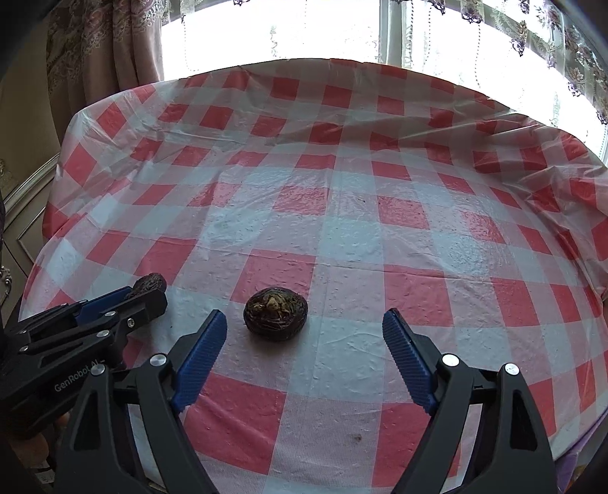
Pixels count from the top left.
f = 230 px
Distance of the surface at (400,350) from the lens?
(A) 185 millimeters
(B) 380 millimeters
(C) 90 millimeters
(D) 44 millimeters
Answer:
C
Distance of the surface at (319,252) from the lens?
(A) 93 millimeters
(B) 199 millimeters
(C) 136 millimeters
Answer:
B
Distance of the surface at (264,278) from the lens?
(A) 476 millimeters
(B) 111 millimeters
(C) 180 millimeters
(D) 293 millimeters
Answer:
C
Distance of the surface at (276,371) from the lens?
(A) 216 millimeters
(B) 129 millimeters
Answer:
B
Distance of the surface at (182,212) from the lens?
(A) 132 millimeters
(B) 70 millimeters
(C) 249 millimeters
Answer:
C
Distance of the surface at (306,201) from the lens?
(A) 135 millimeters
(B) 71 millimeters
(C) 38 millimeters
(D) 254 millimeters
Answer:
D
